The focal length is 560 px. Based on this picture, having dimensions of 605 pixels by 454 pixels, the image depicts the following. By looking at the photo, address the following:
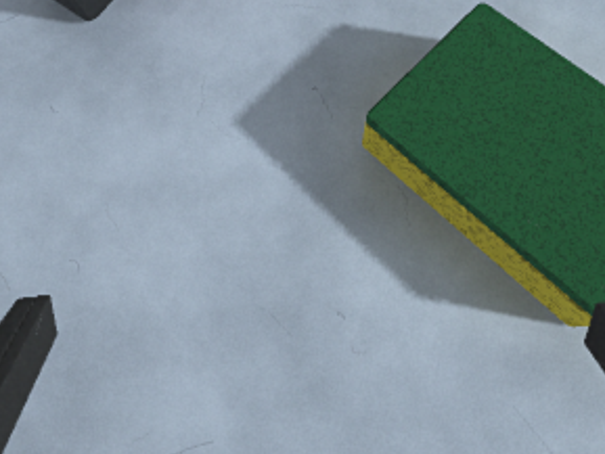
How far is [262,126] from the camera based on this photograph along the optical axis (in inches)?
9.87

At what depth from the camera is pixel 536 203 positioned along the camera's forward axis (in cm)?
20.5

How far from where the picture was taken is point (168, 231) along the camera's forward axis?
244 millimetres

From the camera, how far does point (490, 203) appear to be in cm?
20.5

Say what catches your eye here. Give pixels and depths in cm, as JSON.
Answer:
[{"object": "sponge", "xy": [543, 166], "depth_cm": 20.7}]

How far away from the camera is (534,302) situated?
0.234 m

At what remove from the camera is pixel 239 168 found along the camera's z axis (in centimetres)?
24.8

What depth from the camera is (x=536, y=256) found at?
7.95 inches
